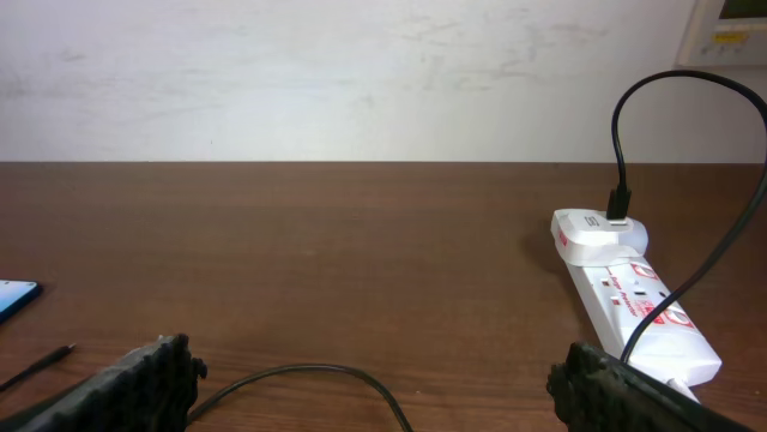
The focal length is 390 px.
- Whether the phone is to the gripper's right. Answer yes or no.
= No.
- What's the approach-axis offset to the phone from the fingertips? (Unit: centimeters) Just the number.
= 23.1
